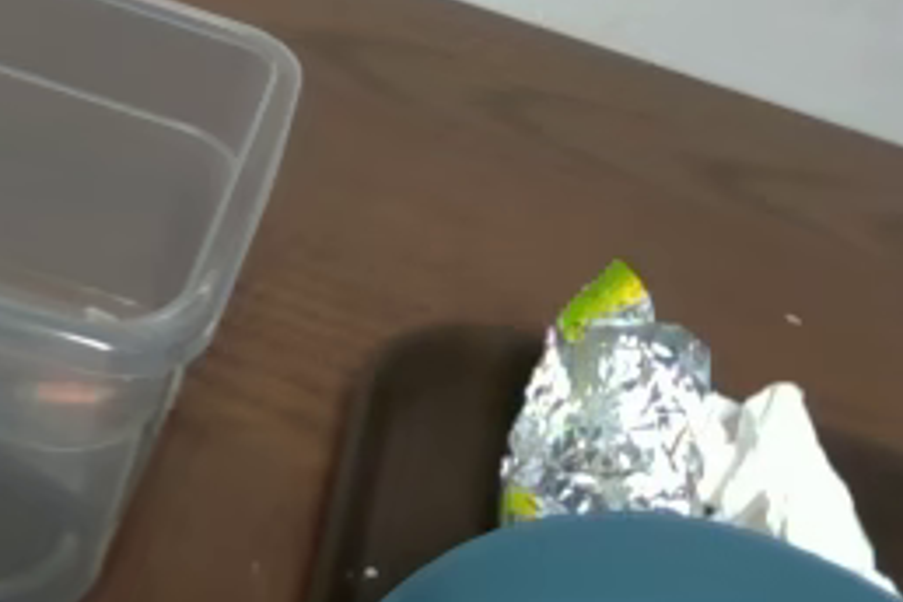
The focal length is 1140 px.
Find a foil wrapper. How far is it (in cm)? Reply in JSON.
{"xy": [614, 432], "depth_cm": 31.9}
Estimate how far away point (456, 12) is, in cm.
60.4
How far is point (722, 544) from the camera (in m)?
0.273
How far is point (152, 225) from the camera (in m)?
0.325
